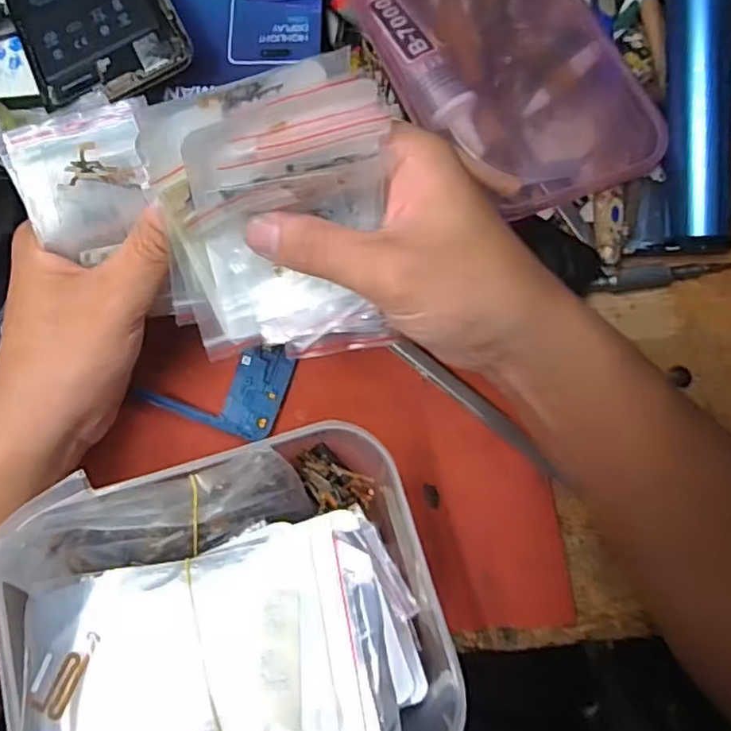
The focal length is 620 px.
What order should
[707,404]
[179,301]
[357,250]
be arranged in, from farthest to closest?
1. [707,404]
2. [179,301]
3. [357,250]

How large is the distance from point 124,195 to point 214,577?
0.556 feet

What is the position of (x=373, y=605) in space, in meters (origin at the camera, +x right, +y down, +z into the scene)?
(0.001, 0.098, 0.283)

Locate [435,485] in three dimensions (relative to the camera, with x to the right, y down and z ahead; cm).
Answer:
(3.3, 5.8, 33.9)

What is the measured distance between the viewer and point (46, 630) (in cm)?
26.0

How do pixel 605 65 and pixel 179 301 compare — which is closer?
pixel 179 301

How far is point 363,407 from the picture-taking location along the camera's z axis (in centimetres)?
34.0

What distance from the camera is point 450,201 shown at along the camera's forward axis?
23.9cm

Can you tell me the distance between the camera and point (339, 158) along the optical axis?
0.228m

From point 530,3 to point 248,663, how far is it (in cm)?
39.2

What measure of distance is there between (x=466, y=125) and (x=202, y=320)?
179mm

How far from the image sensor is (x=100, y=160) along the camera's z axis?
0.753 feet

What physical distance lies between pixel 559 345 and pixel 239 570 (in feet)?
0.536

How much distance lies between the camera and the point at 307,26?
0.985ft

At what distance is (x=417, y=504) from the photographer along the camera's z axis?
1.110ft

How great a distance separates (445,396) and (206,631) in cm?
15.9

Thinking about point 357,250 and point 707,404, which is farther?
point 707,404

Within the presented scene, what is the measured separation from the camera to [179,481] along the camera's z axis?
0.276 metres

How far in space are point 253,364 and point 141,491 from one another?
93mm

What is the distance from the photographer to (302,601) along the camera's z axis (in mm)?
278

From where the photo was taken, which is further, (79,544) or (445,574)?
(445,574)

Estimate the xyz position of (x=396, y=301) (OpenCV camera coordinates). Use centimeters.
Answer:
(1.0, -2.5, 23.5)

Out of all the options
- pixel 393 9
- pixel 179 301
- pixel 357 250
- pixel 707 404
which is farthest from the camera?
pixel 707 404
